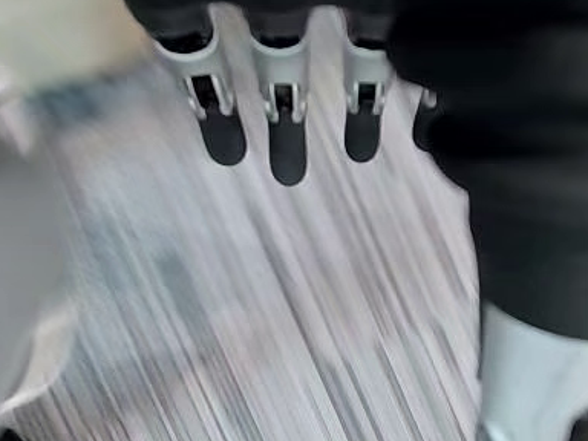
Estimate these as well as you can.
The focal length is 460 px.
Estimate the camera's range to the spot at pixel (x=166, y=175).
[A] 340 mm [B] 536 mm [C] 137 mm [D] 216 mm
B
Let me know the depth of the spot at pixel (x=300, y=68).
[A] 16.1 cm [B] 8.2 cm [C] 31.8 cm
A
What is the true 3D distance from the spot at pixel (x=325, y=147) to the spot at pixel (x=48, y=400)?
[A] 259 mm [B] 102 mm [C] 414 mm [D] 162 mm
C
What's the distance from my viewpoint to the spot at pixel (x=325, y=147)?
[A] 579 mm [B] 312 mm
A
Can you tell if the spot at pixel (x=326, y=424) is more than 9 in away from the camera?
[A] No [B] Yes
B
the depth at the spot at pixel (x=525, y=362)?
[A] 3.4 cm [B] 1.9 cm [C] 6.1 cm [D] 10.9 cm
C
